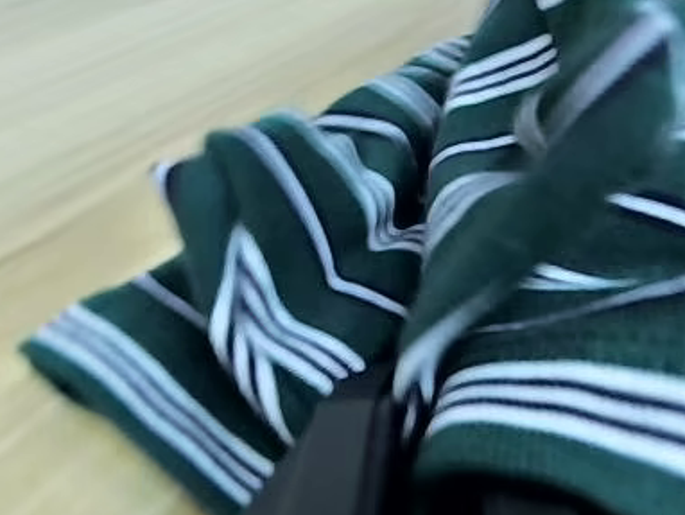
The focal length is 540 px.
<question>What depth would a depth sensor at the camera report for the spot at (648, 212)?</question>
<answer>Approximately 8.4 cm</answer>
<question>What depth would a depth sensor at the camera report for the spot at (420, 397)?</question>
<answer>Approximately 7.4 cm</answer>
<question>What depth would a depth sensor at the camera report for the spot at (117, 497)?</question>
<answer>Approximately 10.5 cm</answer>
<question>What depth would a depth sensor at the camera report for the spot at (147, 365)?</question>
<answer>Approximately 11.0 cm</answer>
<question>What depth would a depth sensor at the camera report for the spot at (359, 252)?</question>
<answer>Approximately 11.2 cm</answer>
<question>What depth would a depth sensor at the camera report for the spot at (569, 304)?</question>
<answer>Approximately 7.3 cm</answer>
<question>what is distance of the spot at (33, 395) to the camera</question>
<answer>Approximately 12.0 cm</answer>
